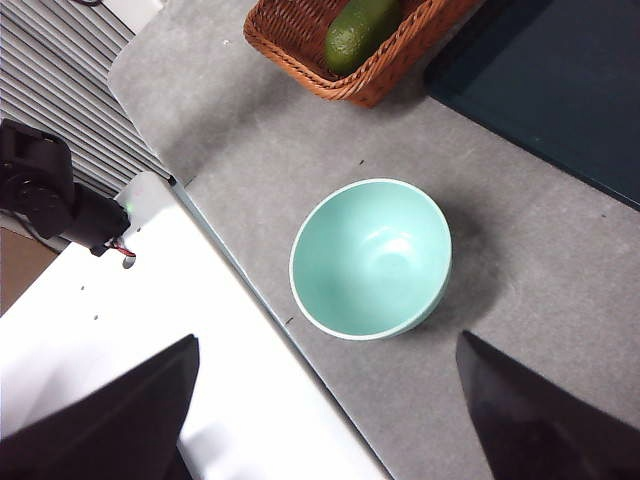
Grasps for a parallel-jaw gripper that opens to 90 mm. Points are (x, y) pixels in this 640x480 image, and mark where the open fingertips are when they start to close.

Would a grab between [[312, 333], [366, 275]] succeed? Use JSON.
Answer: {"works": true}

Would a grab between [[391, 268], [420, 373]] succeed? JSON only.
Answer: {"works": true}

